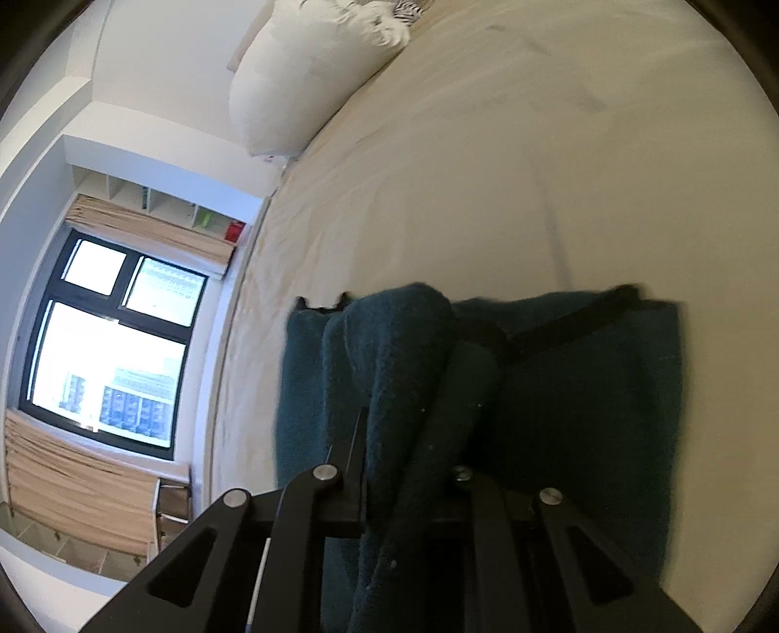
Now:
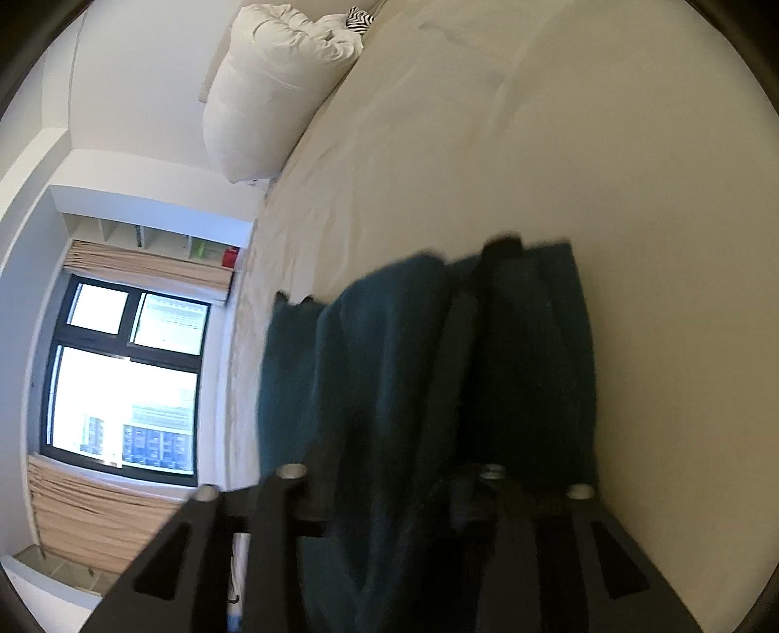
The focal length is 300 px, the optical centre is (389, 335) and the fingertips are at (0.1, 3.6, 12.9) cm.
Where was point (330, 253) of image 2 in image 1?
[376, 242]
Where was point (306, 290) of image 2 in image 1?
[339, 280]
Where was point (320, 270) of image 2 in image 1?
[360, 258]
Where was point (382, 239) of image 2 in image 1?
[446, 240]
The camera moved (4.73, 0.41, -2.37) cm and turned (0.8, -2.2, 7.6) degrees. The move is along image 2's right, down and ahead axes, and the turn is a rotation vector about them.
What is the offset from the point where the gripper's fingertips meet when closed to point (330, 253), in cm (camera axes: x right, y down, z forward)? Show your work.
Match in image 1: (376, 242)
Lens distortion: small
Corrected for the turn = (376, 242) rotated by (-0.8, 2.2, -7.6) degrees = (376, 248)
Disparity in x = 376 - 330 = 46 px
Pixels from centre = 376 - 389 = -13 px
Depth = (focal length · move right - pixels from centre · move ahead) / disparity = (300 · 4.73 - (-13) · (-2.37)) / 46 = (1419 - 30.81) / 46 = 1388.19 / 46 = 30.2 cm
Right of the camera ≈ -6.1 cm
Down from the camera ≈ -8.6 cm
From the fingertips = (right, down, depth) - fingertips = (-6.1, -8.6, 30.2) - (0.1, 3.6, 12.9) = (-6.2, -12.2, 17.3) cm
Would closing now pinch that exact spot? no
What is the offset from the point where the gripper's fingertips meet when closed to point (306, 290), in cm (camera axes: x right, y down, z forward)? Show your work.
Match in image 1: (339, 280)
Lens distortion: small
Corrected for the turn = (339, 280) rotated by (-0.8, 2.2, -7.6) degrees = (344, 291)
Disparity in x = 344 - 306 = 38 px
Pixels from centre = 344 - 389 = -45 px
Depth = (focal length · move right - pixels from centre · move ahead) / disparity = (300 · 4.73 - (-45) · (-2.37)) / 38 = (1419 - 106.65) / 38 = 1312.35 / 38 = 34.5 cm
Right of the camera ≈ -9.8 cm
Down from the camera ≈ -5.4 cm
From the fingertips = (right, down, depth) - fingertips = (-9.8, -5.4, 34.5) - (0.1, 3.6, 12.9) = (-9.9, -9.0, 21.6) cm
Would closing now pinch that exact spot? no
